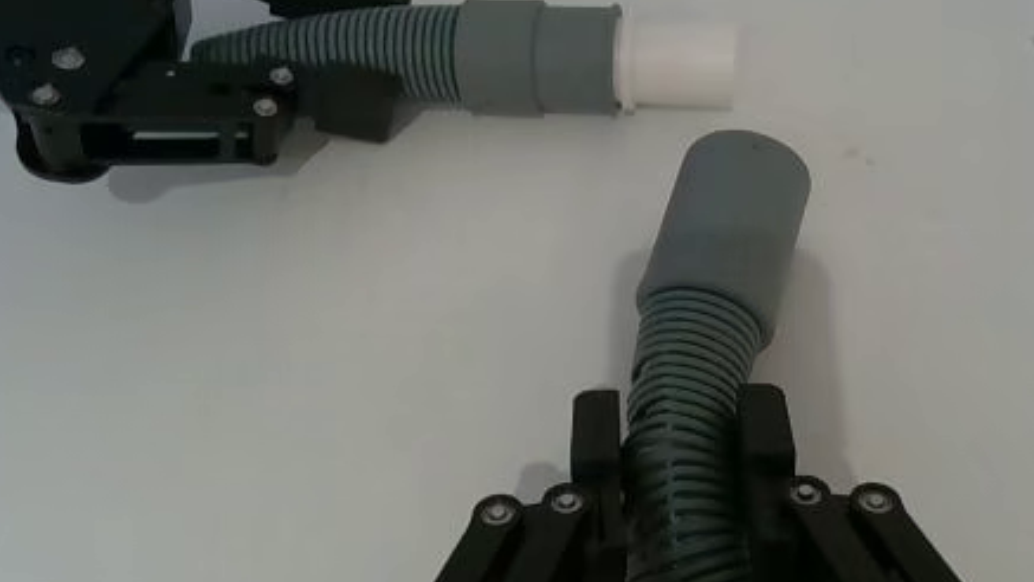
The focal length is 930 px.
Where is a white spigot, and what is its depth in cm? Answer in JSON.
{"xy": [675, 62], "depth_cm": 19.5}
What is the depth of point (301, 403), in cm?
18.2
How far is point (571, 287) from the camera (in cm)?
18.7
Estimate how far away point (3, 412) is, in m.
0.190
